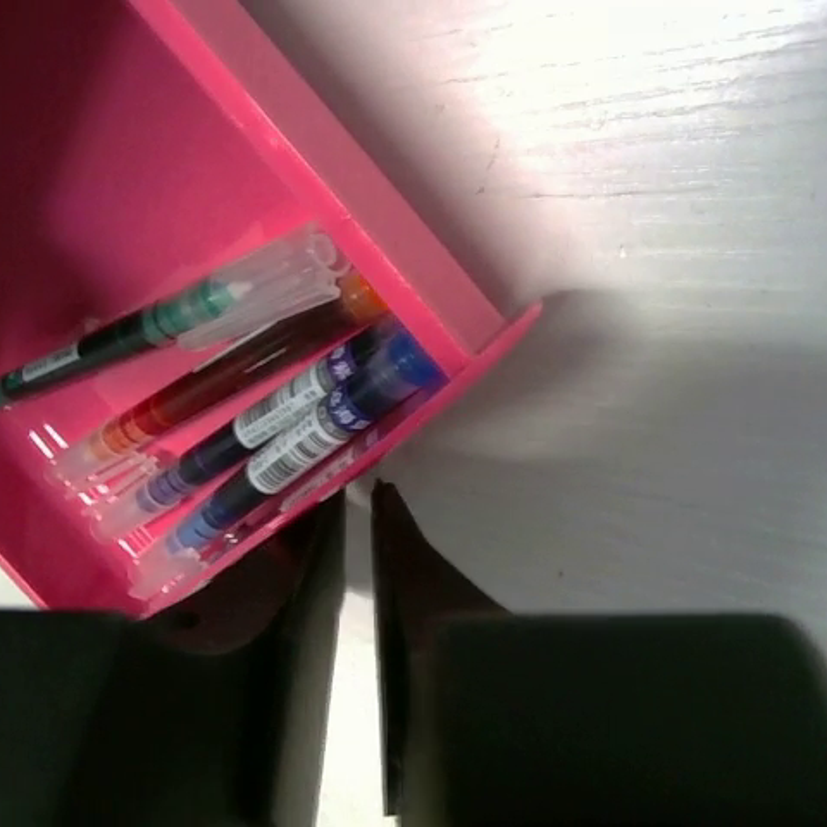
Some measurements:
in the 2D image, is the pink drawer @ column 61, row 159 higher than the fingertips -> yes
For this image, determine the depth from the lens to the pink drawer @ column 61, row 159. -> about 151 millimetres
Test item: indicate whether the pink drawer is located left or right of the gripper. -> left
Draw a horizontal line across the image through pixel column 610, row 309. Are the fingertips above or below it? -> below
